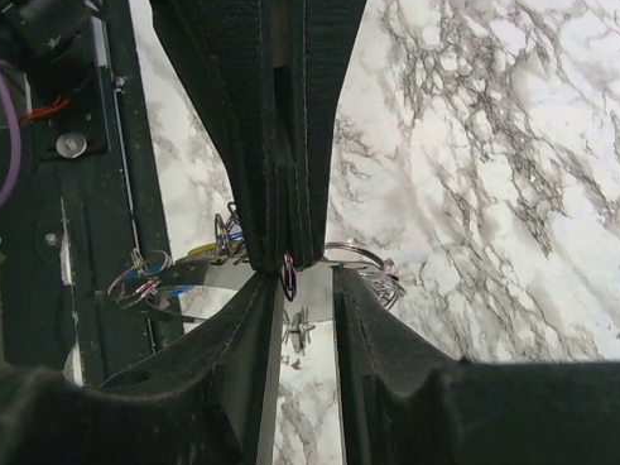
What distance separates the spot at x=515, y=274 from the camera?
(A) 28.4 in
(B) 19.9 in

B

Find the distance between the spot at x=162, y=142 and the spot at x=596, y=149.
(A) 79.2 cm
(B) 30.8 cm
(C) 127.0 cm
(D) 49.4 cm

D

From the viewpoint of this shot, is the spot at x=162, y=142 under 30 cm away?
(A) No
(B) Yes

A

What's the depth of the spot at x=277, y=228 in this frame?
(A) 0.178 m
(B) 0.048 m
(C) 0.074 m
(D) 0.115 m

D

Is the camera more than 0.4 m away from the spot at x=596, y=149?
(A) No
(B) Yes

B

